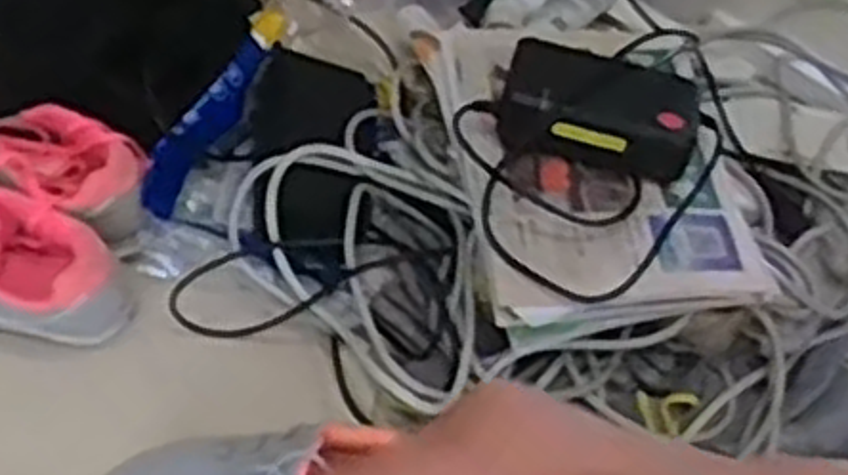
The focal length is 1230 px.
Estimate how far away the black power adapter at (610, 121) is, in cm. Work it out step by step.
Edge pixels: (498, 94), (698, 131)
Actual span ≈ 15.9 cm
Apparent span = √((698 - 498)² + (131 - 94)²) = 203 px
Depth = focal length · actual span / apparent span = 1230 · 15.9 / 203 = 96.3 cm
